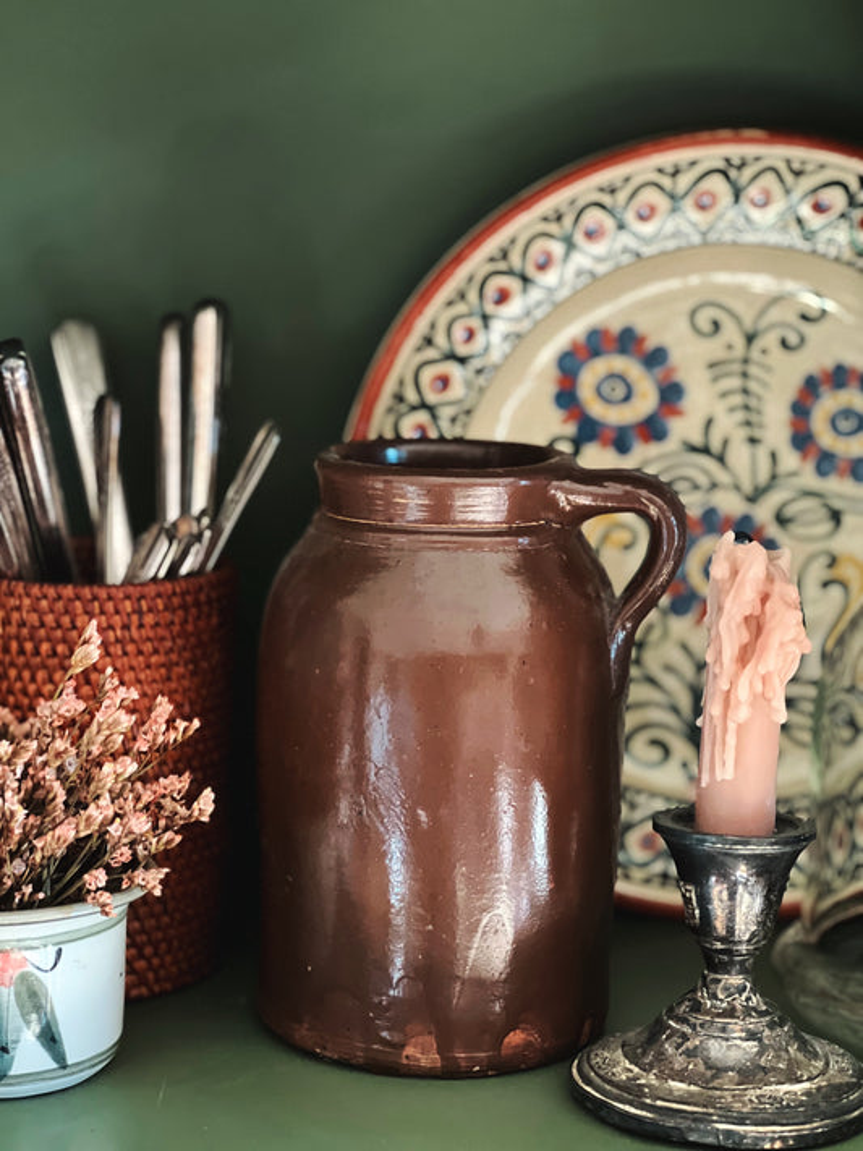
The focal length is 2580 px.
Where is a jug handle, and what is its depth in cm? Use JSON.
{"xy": [658, 554], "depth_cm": 78.3}
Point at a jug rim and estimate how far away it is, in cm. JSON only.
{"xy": [441, 457], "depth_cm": 81.1}
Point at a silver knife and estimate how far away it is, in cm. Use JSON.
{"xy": [83, 416], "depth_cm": 86.8}
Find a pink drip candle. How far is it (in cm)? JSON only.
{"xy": [747, 683], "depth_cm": 71.8}
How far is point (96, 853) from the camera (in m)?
0.77
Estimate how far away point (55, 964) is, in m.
0.74
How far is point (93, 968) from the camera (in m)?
0.75
